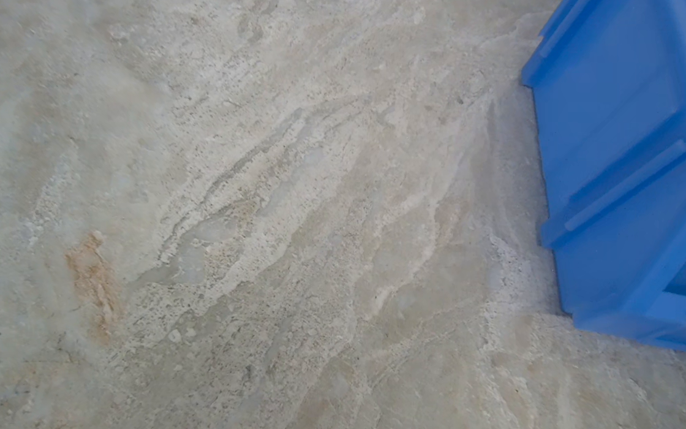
So how far away from us is the bin located at (646, 129) in this picture?
8.4 inches from the camera.

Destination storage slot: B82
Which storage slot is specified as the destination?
Slot B82

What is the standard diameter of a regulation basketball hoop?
18 inches (about 46 centimetres)

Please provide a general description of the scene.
The photo looks down on a grey-beige, stone-like surface with uneven, diagonal streaks. Part of a blue, plastic-looking container extends into view at the right edge. A reddish-brown patch marks the surface on the left side.

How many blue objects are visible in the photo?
There is one blue object visible.

Is the gap between the camera and the spot at pixel (319, 221) smaller than 20 inches?
Yes.

The spot at pixel (305, 218) and the spot at pixel (201, 49): how much farther off is the second one?
The spot at pixel (201, 49) is farther by 1.6 inches.

distance from camera to the spot at pixel (422, 404)?
8.3 inches, roughly.

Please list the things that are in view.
A blue, plastic-looking container and a streaked, stone-like surface with a reddish-brown patch are in view.

